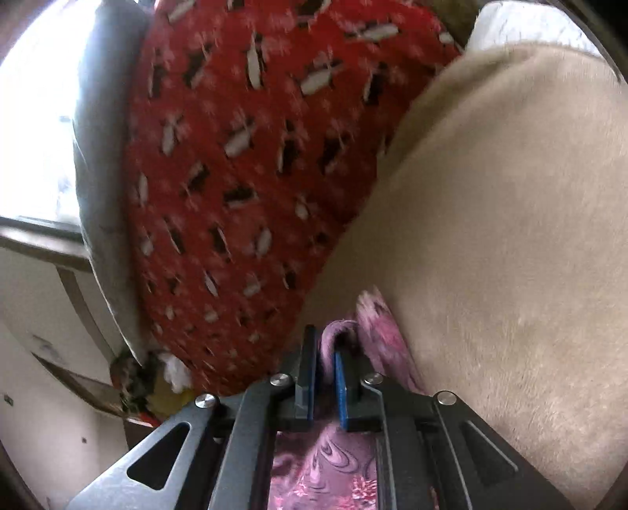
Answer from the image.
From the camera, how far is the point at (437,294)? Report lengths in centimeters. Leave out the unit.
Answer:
12
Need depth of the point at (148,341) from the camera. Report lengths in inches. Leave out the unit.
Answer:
17
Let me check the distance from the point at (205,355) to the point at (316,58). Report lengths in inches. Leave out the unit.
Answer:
22
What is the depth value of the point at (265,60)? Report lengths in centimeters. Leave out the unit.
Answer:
15
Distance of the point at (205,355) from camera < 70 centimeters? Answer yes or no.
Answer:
yes
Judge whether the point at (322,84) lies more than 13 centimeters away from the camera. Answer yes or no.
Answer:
yes
